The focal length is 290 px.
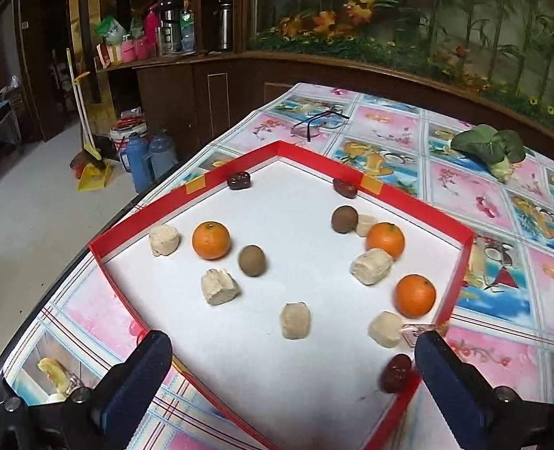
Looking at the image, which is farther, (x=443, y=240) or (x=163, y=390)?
(x=443, y=240)

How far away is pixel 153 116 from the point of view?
150.6cm

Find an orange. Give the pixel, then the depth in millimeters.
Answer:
(211,239), 224 millimeters

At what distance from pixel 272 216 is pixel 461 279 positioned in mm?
184

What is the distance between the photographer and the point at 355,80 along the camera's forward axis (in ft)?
3.76

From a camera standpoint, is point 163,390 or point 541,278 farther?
point 541,278

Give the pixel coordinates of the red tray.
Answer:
(457, 269)

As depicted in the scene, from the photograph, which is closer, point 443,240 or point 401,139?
point 443,240

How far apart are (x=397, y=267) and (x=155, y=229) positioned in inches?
8.59

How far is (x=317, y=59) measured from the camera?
1.14m

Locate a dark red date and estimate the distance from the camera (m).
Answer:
(396, 373), 0.153 m

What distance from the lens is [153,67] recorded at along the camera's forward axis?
1.28 meters

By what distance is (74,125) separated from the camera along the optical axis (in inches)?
108.45

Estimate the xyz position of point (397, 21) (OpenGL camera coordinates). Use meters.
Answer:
(0.508, 0.911, -0.965)

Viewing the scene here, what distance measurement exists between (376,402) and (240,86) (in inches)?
59.45

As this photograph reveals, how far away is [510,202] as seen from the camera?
338 millimetres

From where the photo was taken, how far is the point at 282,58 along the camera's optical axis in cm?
119.0

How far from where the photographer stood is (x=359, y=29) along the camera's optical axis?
105.1 centimetres

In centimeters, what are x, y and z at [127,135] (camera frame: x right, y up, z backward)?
(-91.9, 56.3, -155.7)

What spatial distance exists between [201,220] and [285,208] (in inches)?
3.36

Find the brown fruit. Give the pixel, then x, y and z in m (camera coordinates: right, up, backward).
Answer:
(252, 261), at (-0.019, -0.027, -0.220)
